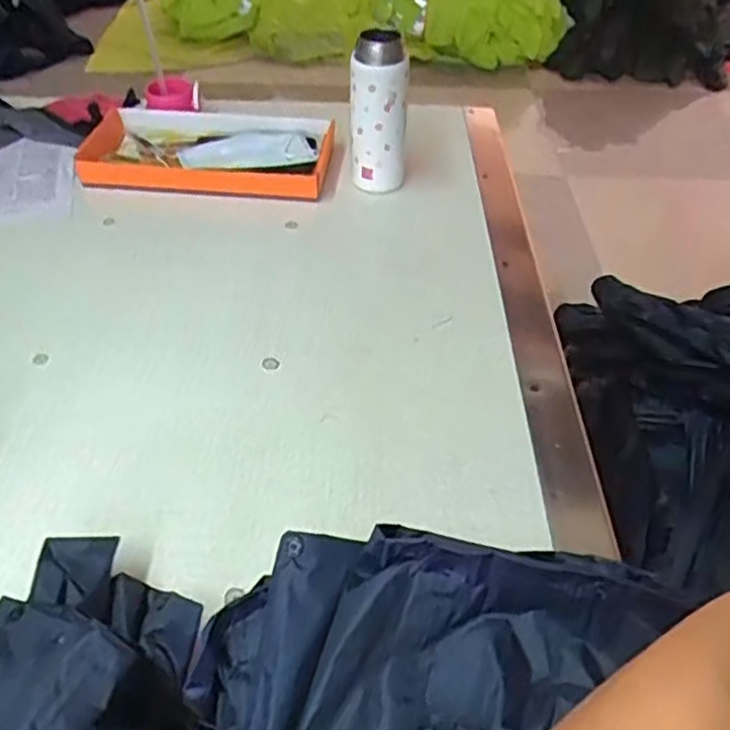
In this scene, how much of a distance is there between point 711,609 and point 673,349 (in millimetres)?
624

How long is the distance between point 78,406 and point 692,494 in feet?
2.28

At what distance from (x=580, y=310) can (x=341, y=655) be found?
0.79 metres

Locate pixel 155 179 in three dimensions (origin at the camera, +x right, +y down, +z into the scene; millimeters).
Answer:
(-267, -236, 899)

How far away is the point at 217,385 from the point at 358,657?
13.37 inches

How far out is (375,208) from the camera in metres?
0.86

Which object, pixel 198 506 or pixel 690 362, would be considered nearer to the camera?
pixel 198 506

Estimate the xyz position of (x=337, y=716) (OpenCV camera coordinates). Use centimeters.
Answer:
(-1.5, 18.7, 37.7)

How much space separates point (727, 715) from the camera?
0.967 ft

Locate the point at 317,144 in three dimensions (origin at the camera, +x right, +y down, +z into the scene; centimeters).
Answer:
(-6.4, -30.0, 95.8)

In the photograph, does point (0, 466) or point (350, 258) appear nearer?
point (0, 466)

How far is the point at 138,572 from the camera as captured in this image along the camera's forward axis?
0.53 m

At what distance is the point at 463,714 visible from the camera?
39.1 centimetres

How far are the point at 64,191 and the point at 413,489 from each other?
2.031 ft

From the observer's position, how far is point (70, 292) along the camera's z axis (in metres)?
0.78

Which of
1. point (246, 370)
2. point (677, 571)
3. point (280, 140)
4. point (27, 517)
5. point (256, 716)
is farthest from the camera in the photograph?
point (280, 140)

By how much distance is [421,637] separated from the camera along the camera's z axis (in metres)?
0.40

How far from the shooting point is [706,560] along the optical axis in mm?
801

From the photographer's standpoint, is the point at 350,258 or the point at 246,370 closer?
the point at 246,370

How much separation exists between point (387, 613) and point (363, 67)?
640mm

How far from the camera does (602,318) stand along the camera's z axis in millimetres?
993

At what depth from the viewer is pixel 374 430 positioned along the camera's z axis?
624mm

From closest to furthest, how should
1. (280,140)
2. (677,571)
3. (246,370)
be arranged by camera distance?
(246,370)
(677,571)
(280,140)
